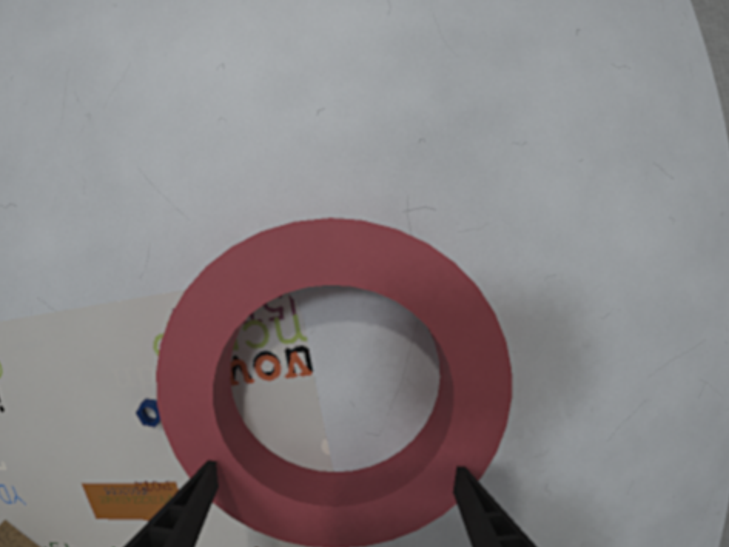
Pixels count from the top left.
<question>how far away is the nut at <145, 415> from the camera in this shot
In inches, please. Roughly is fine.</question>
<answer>Somewhere near 6 inches.</answer>
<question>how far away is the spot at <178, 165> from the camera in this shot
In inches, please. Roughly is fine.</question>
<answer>Somewhere near 6 inches.</answer>
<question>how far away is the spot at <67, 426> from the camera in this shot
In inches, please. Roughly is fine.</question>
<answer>Somewhere near 6 inches.</answer>
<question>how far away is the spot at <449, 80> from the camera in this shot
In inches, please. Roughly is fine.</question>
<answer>Somewhere near 6 inches.</answer>
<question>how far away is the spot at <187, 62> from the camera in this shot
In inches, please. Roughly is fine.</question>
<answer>Somewhere near 6 inches.</answer>
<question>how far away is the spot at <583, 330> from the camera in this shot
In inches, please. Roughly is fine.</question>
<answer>Somewhere near 7 inches.</answer>
